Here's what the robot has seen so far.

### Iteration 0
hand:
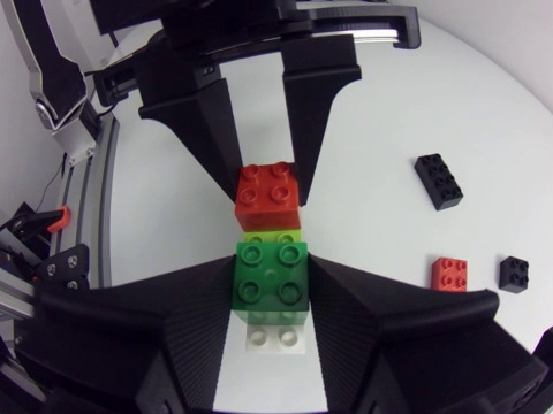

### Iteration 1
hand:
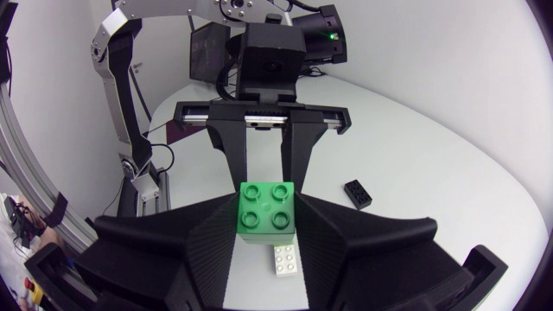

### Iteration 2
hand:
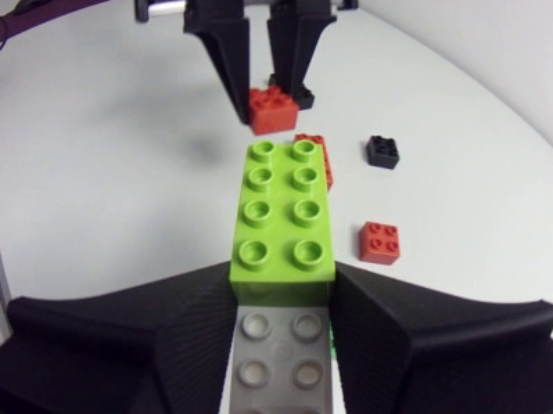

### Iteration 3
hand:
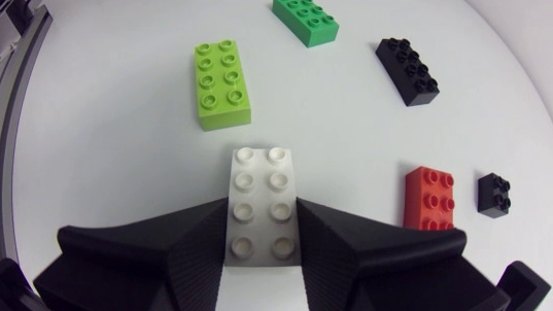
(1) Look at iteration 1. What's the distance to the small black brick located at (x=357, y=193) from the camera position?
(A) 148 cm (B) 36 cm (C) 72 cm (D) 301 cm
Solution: (B) 36 cm
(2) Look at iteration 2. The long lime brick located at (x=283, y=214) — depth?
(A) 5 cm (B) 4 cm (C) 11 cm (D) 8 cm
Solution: (C) 11 cm
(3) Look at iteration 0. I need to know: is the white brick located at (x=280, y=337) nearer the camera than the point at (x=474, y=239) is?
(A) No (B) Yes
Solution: (B) Yes
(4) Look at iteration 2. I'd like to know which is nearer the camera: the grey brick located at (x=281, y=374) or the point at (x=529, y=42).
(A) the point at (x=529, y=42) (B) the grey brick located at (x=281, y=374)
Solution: (B) the grey brick located at (x=281, y=374)
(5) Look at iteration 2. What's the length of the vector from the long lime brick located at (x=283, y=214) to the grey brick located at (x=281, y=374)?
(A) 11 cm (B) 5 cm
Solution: (B) 5 cm
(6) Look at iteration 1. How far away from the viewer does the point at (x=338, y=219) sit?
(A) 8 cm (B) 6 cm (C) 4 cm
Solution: (B) 6 cm
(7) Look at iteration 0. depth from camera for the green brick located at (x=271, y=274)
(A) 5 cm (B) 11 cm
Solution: (B) 11 cm
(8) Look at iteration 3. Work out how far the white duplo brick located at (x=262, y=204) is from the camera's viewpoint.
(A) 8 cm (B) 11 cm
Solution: (B) 11 cm
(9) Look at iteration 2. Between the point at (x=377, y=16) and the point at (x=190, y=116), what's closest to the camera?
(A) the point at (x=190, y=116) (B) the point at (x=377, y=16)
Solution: (A) the point at (x=190, y=116)
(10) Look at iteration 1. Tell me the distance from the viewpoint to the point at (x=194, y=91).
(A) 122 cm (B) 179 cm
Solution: (A) 122 cm
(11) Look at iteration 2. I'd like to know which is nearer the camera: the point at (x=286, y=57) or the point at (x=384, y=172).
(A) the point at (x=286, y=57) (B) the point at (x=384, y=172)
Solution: (A) the point at (x=286, y=57)
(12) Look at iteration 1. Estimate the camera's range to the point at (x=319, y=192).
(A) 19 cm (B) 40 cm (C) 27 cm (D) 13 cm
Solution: (B) 40 cm
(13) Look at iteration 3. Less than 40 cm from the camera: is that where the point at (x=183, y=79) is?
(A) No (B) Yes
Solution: (B) Yes
